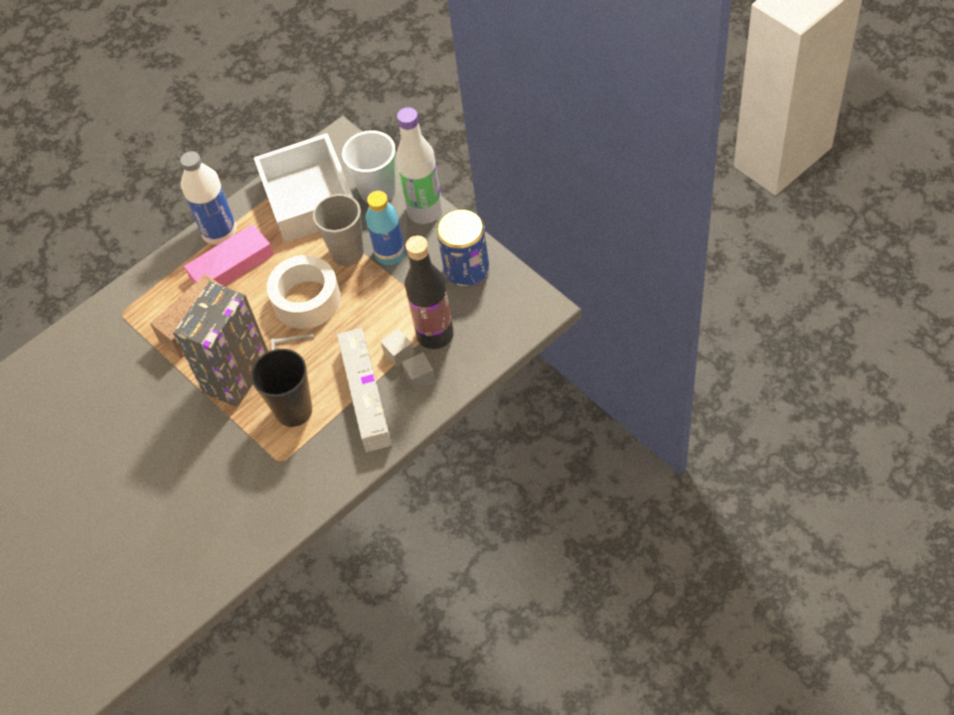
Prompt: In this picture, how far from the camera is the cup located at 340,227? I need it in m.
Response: 2.20 m

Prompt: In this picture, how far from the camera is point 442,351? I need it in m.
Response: 2.10 m

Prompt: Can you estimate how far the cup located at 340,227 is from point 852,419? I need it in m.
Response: 1.38 m

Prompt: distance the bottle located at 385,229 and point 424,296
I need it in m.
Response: 0.19 m

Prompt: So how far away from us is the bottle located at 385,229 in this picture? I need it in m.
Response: 2.12 m

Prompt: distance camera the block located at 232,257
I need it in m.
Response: 2.19 m

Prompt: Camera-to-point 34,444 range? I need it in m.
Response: 2.07 m

